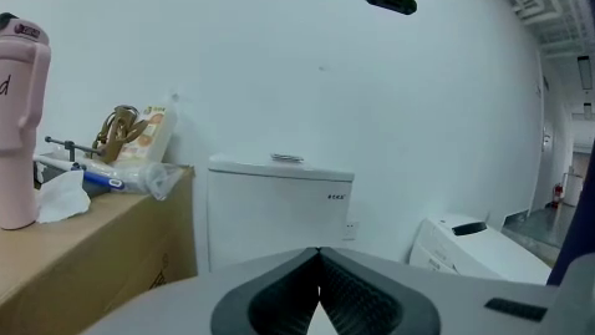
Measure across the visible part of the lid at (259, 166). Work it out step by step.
True span ≈ 34.1 cm
Edges: (209, 162), (353, 175)
Apparent span = √((353 − 209)² + (175 − 162)²) = 145 px
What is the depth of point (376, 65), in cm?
68.4
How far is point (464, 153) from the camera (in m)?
0.893
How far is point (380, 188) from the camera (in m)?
0.754
